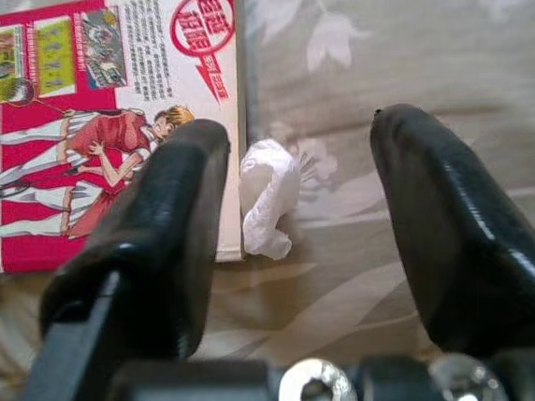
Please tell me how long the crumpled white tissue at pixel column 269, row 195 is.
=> about 0.050 meters
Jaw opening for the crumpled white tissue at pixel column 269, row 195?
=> about 0.026 meters
